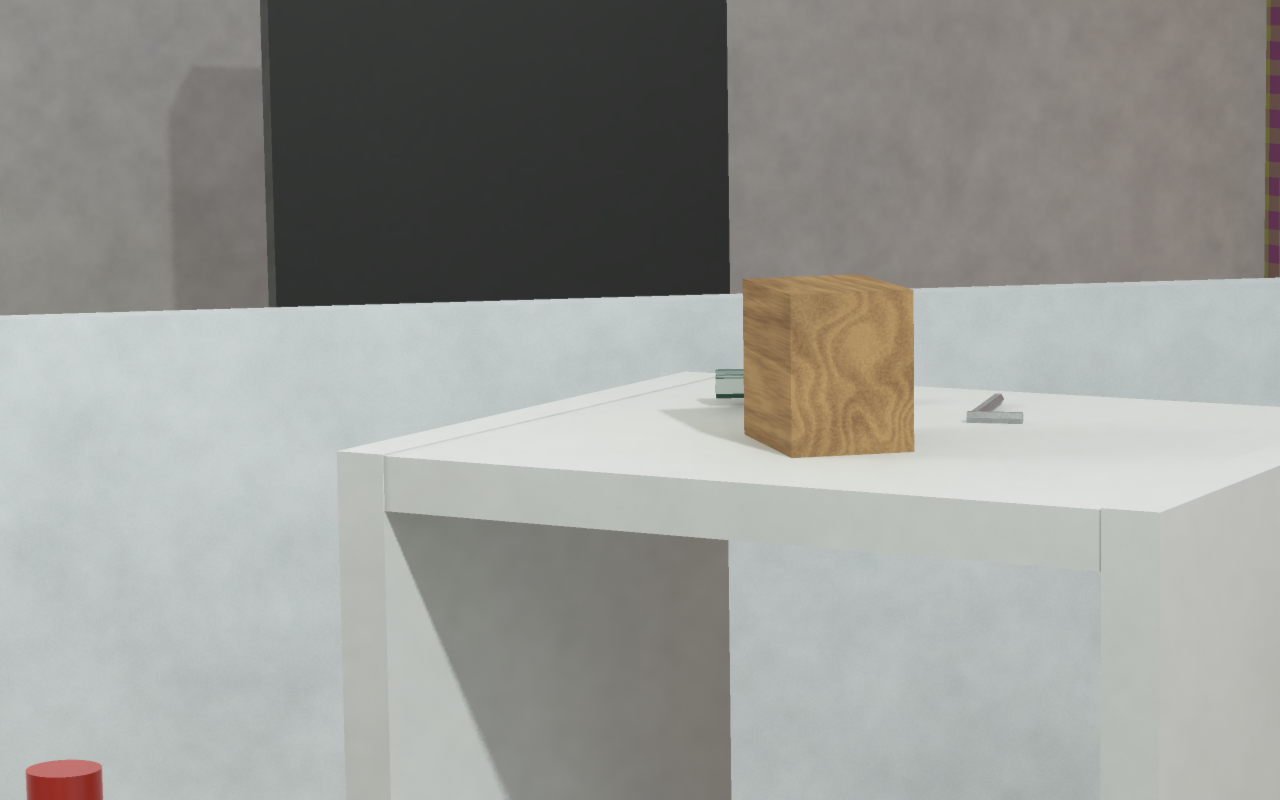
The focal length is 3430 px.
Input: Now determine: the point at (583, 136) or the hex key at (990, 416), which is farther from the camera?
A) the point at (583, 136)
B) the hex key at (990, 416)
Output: A)
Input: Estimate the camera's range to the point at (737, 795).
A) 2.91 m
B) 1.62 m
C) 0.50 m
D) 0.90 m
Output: B)
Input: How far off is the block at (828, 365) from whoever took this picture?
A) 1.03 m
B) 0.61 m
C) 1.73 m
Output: A)
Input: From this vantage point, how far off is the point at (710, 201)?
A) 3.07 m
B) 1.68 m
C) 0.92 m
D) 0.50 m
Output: A)
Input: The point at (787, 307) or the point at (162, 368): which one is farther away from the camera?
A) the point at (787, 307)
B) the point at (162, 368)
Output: B)
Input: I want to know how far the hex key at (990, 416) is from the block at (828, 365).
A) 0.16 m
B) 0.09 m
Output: B)
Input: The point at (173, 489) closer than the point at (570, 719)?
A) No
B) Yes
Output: A)
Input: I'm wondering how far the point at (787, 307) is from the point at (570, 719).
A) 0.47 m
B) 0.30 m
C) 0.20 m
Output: C)
